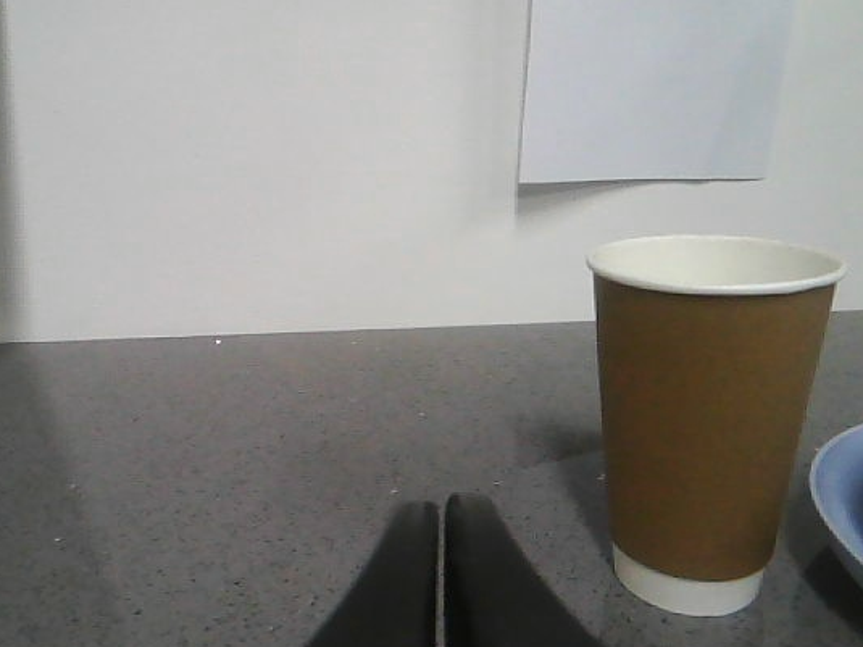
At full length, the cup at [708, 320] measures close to 14.3cm.
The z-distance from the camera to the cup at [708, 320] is 25.7cm.
